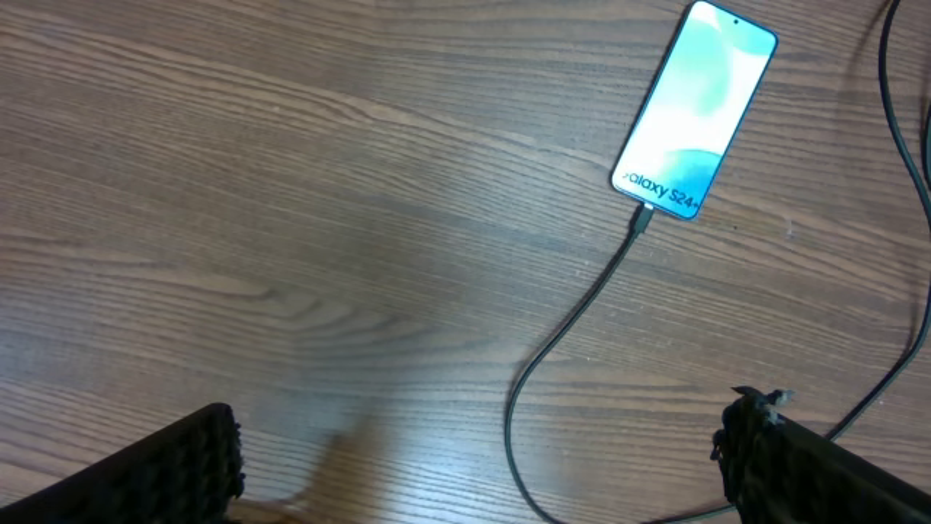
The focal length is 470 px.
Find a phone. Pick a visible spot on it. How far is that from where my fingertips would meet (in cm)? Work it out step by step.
Where the fingertips would meet: at (461, 430), depth ≈ 9.5 cm
Phone: at (722, 50), depth ≈ 36.1 cm
Ahead = object depth - fingertip depth = 36.1 - 9.5 = 26.6 cm
Right of the fingertips ≈ 19.8 cm
Down from the fingertips ≈ -19.8 cm
Total distance = √(ahead² + right² + down²) = √(26.6² + 19.8² + (-19.8)²) = 38.6 cm
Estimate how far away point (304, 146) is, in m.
0.367
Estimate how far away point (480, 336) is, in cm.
38.7
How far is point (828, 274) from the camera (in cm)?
39.1
